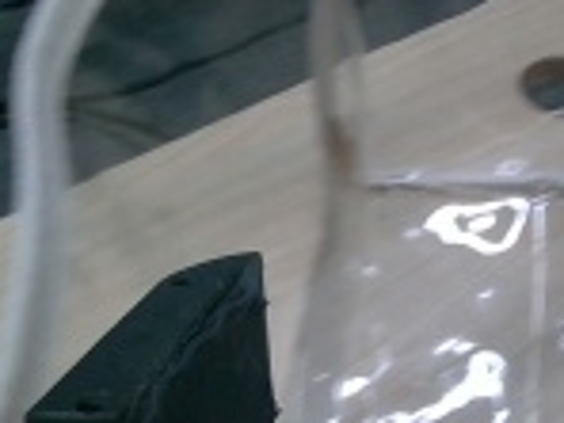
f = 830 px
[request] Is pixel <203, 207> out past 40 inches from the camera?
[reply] No.
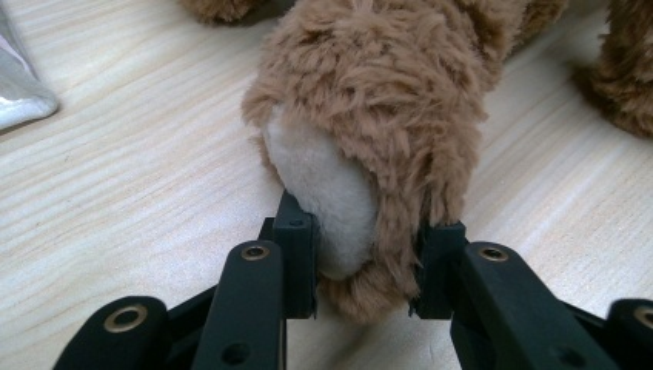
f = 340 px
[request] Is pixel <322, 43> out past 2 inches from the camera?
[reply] Yes.
